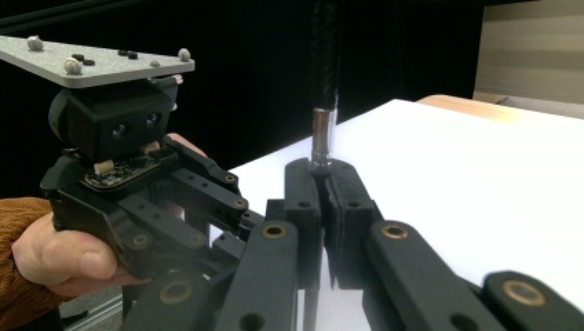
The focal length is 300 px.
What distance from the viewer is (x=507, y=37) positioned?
1.342 metres

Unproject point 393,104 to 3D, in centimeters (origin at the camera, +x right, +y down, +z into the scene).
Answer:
(19.3, -11.5, 56.7)

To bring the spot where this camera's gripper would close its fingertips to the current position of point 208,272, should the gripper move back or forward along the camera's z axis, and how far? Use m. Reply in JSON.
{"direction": "forward", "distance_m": 0.021}

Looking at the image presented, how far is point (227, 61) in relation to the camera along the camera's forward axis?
1130 millimetres

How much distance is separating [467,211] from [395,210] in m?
0.066

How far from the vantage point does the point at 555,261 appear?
22.3 centimetres

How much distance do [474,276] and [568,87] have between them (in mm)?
1469

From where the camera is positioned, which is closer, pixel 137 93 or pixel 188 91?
pixel 137 93

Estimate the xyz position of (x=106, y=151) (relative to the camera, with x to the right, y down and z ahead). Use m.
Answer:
(-0.094, -0.007, 0.152)

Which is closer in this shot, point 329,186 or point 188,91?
point 329,186

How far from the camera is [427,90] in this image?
138.4 centimetres

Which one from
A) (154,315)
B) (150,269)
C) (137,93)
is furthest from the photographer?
(137,93)

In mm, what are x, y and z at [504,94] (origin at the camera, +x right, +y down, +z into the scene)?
(1046, -345, 1456)

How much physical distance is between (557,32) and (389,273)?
1630 mm

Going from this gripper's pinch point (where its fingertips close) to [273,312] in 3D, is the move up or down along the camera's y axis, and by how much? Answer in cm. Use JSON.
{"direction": "down", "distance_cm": 1.7}

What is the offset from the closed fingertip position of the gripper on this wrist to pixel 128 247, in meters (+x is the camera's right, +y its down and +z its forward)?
(-0.075, 0.027, 0.009)

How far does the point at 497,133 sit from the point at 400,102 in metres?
0.200

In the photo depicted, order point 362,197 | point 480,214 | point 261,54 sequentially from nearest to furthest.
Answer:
point 362,197, point 480,214, point 261,54

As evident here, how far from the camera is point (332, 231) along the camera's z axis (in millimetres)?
84

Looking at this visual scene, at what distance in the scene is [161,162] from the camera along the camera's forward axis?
0.563ft

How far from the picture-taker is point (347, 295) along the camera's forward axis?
0.240m

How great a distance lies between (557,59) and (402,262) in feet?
5.377

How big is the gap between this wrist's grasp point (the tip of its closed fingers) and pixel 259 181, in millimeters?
329

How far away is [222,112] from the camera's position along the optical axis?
3.879 ft

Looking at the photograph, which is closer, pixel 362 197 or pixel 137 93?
pixel 362 197

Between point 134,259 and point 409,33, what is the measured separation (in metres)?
1.492

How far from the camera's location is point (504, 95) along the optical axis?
4.783 ft
